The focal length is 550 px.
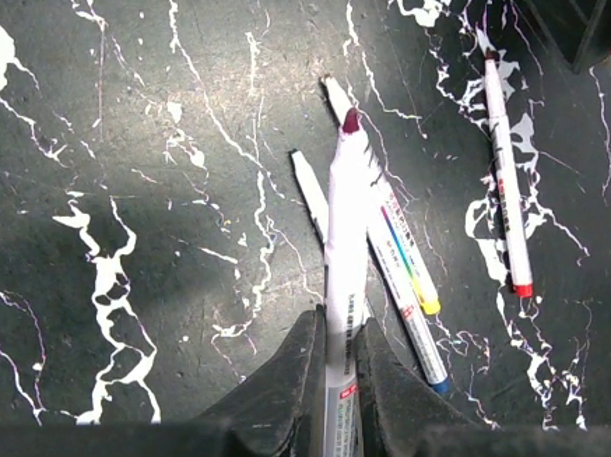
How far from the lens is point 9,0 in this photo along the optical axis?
223mm

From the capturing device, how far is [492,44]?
0.934 ft

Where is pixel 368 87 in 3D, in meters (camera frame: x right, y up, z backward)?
(0.031, 0.068, -0.267)

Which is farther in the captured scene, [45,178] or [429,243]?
[429,243]

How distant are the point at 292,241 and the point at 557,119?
6.53 inches

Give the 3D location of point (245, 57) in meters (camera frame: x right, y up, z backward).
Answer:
(-0.026, 0.075, -0.250)

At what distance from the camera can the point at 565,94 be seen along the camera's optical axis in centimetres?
30.1

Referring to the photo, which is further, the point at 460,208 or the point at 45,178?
the point at 460,208

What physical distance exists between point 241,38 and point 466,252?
15.6cm

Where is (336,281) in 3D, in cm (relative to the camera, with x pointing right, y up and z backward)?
(0.7, -1.2, -12.7)

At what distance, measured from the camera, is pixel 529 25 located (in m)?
0.290

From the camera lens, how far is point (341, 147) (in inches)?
4.36

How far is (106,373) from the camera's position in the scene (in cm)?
24.5

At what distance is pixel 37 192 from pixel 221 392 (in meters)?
0.118

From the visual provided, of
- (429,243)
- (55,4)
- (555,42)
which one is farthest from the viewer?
(429,243)

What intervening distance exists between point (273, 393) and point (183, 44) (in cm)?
19.1

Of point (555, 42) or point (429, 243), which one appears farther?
point (429, 243)

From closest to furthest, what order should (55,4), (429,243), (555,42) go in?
(55,4) < (555,42) < (429,243)

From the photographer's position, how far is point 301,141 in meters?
0.260

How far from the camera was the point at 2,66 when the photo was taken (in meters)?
0.224

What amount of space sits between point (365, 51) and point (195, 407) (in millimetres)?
187

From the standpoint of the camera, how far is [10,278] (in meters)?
0.231

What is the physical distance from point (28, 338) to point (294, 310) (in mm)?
115
